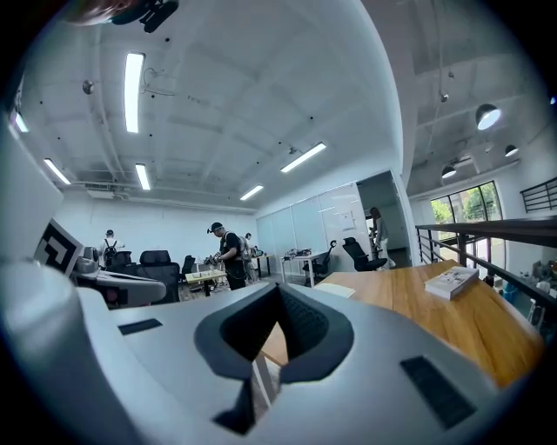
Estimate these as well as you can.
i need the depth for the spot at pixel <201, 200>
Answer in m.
4.61 meters
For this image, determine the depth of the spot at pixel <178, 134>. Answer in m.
2.26 meters
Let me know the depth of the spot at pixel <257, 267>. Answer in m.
4.99 meters
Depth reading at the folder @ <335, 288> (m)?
0.62 meters
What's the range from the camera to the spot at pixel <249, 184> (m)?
5.08 meters
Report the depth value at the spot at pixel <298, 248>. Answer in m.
4.19 meters
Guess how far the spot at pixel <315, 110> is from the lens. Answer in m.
2.32 meters
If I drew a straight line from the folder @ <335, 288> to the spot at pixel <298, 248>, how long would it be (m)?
3.63 meters
